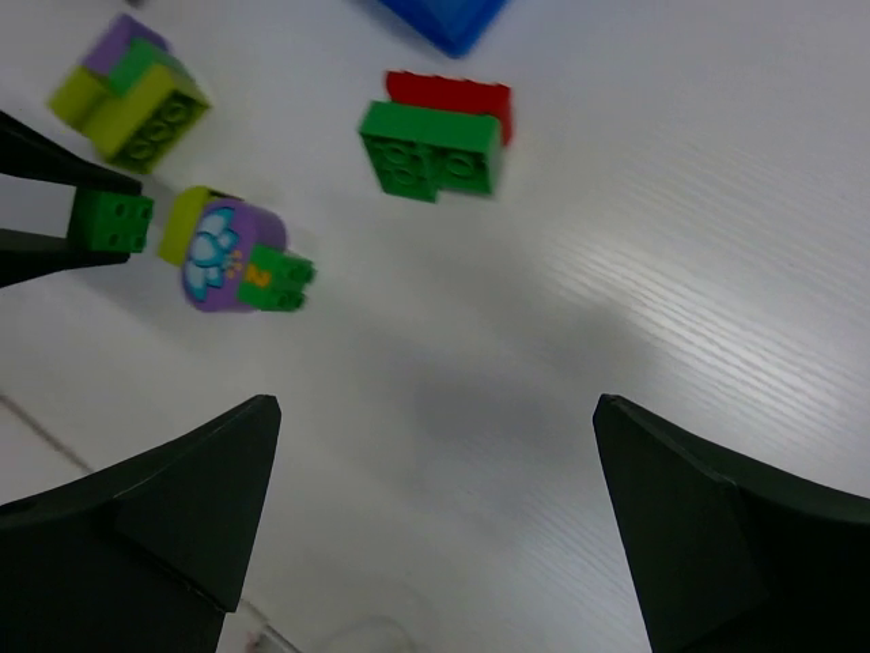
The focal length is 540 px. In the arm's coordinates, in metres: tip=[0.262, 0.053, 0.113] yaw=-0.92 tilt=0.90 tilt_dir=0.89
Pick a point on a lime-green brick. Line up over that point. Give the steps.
Lime-green brick: pixel (133, 128)
Spot straight below the gripper: (510, 376)
Gap right in the image: about -0.205 m
Gap up in the image: about 0.138 m
Image right, in the arm's axes = (cos(yaw), sin(yaw)) = (cos(-0.92), sin(-0.92)) = (0.606, -0.796)
Image up, in the arm's axes = (-sin(yaw), cos(yaw)) = (0.796, 0.606)
Move = gap right * image right + gap up * image up = -0.205 * (0.606, -0.796) + 0.138 * (0.796, 0.606) = (-0.014, 0.247) m
New position = tip + move = (0.262, 0.053) + (-0.014, 0.247) = (0.248, 0.300) m
Distance to move = sqrt((-0.014)^2 + 0.247^2) = 0.247 m
Lined up before the move (within 0.02 m)? 0.247 >= 0.02, so no
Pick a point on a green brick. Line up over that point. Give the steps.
Green brick: pixel (106, 221)
Spot straight below the gripper: (510, 376)
Gap right in the image: about -0.196 m
Gap up in the image: about 0.081 m
Image right, in the arm's axes = (cos(yaw), sin(yaw)) = (cos(-0.92), sin(-0.92)) = (0.606, -0.796)
Image up, in the arm's axes = (-sin(yaw), cos(yaw)) = (0.796, 0.606)
Move = gap right * image right + gap up * image up = -0.196 * (0.606, -0.796) + 0.081 * (0.796, 0.606) = (-0.054, 0.205) m
New position = tip + move = (0.262, 0.053) + (-0.054, 0.205) = (0.208, 0.258) m
Distance to move = sqrt((-0.054)^2 + 0.205^2) = 0.212 m
Lined up before the move (within 0.02 m)? 0.212 >= 0.02, so no
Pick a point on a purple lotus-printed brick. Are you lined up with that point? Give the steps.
Purple lotus-printed brick: pixel (234, 225)
Spot straight below the gripper: (510, 376)
Gap right in the image: about -0.139 m
Gap up in the image: about 0.080 m
Image right, in the arm's axes = (cos(yaw), sin(yaw)) = (cos(-0.92), sin(-0.92)) = (0.606, -0.796)
Image up, in the arm's axes = (-sin(yaw), cos(yaw)) = (0.796, 0.606)
Move = gap right * image right + gap up * image up = -0.139 * (0.606, -0.796) + 0.080 * (0.796, 0.606) = (-0.021, 0.159) m
New position = tip + move = (0.262, 0.053) + (-0.021, 0.159) = (0.241, 0.212) m
Distance to move = sqrt((-0.021)^2 + 0.159^2) = 0.160 m
Lined up (within 0.02 m)? 0.160 >= 0.02, so no
